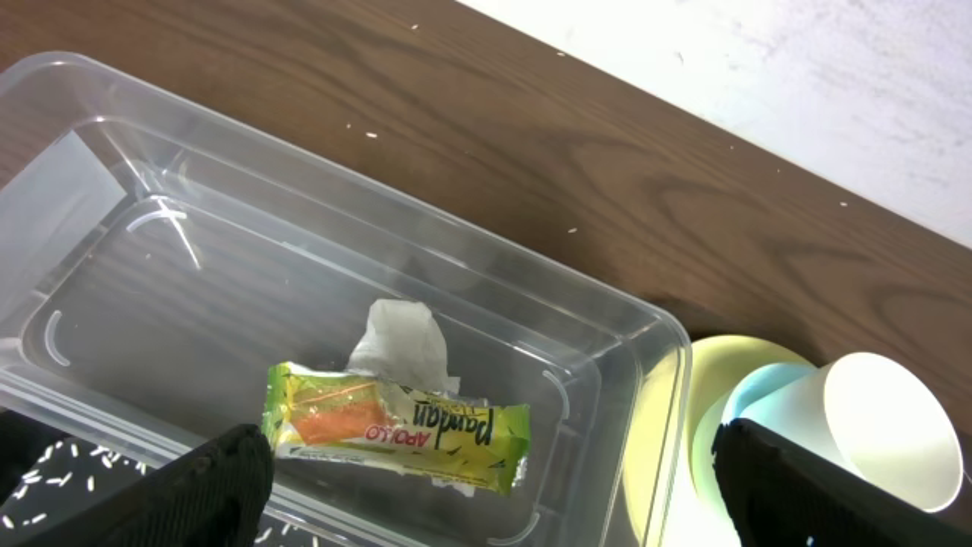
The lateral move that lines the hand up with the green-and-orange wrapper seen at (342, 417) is 7.2 cm to the left.
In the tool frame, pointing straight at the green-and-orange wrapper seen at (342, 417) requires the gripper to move down.
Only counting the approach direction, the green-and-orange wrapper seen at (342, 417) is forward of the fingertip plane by 11.6 cm.
